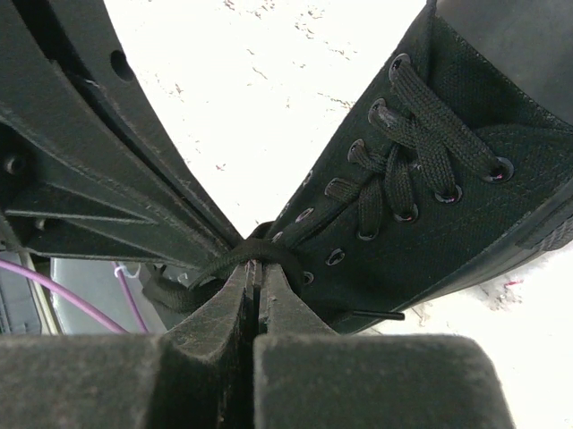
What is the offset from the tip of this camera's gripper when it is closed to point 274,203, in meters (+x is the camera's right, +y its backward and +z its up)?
(0.001, -0.109, 0.027)

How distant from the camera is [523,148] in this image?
0.368ft

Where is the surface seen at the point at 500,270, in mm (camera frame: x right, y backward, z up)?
(79, -144, -21)

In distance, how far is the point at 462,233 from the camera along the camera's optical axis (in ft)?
0.440

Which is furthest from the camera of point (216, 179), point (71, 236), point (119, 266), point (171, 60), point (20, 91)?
point (119, 266)

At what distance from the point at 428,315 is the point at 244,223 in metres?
0.146

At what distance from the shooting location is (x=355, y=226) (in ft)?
0.470

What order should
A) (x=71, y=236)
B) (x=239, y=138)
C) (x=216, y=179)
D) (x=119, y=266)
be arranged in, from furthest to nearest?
(x=119, y=266) > (x=216, y=179) > (x=239, y=138) > (x=71, y=236)

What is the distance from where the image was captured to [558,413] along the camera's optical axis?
15.2 centimetres

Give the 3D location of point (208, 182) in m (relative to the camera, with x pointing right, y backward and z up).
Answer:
(-0.064, -0.315, 0.026)

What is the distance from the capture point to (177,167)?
129mm

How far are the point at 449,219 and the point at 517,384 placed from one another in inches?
3.32

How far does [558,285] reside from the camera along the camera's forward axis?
0.146m

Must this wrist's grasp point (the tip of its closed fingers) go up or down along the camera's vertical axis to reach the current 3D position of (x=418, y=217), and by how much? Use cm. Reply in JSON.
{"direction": "up", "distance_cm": 1.9}

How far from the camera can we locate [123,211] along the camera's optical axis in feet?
0.428

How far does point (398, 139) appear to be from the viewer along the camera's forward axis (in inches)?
5.14

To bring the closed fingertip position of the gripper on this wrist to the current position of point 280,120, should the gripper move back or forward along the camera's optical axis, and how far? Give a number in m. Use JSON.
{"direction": "forward", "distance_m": 0.095}

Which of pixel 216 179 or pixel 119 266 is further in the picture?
pixel 119 266

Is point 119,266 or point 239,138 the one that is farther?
point 119,266

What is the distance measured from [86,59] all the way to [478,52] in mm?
110

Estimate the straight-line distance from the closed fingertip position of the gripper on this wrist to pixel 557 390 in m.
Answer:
0.124

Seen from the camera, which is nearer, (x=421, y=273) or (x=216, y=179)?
(x=421, y=273)

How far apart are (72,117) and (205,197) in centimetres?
4.9

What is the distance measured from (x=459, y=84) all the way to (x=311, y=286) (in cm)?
9.1

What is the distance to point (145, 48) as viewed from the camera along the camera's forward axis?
365 millimetres

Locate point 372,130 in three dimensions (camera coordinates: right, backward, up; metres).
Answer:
(0.031, -0.141, 0.030)

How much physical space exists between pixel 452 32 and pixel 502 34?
0.014 metres
